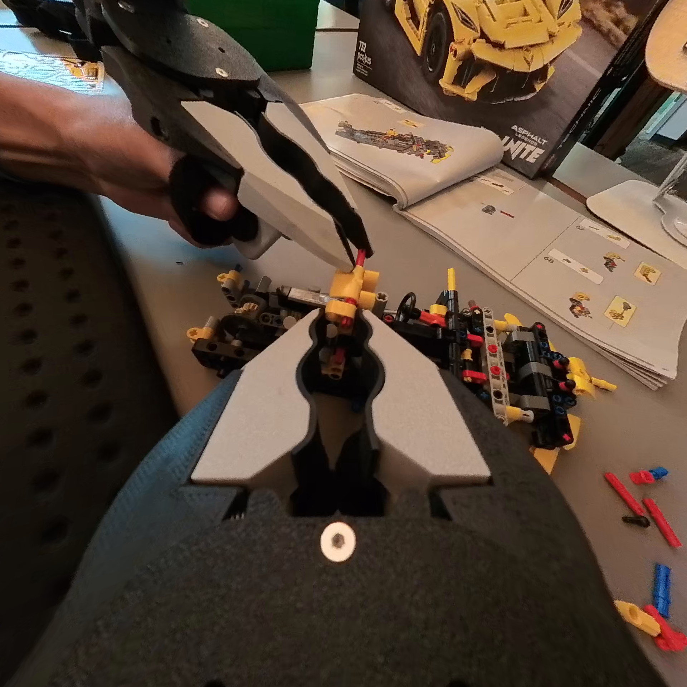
Q1. Depth of the open instruction booklet near (557,260) from the viewer (inches)? Round it. Answer in a sentence.
A1. The open instruction booklet near (557,260) appears at a camera distance of 11 inches.

Q2. Looking at this photo, what's the depth of pixel (633,316) (inches)? Round it. Answer in a sentence.
A2. From where the picture was taken, pixel (633,316) is about 10 inches away.

Q3. How far does the green bin near (256,33) lie from the point of view of this shot (inches)? Round it. Answer in a sentence.
A3. The distance between the lens and the green bin near (256,33) is 17 inches.

Q4. What's the camera's distance to pixel (475,411) (inches)? Round it. Tell me briefly.
A4. Judging by eye, pixel (475,411) is 3 inches from the camera.

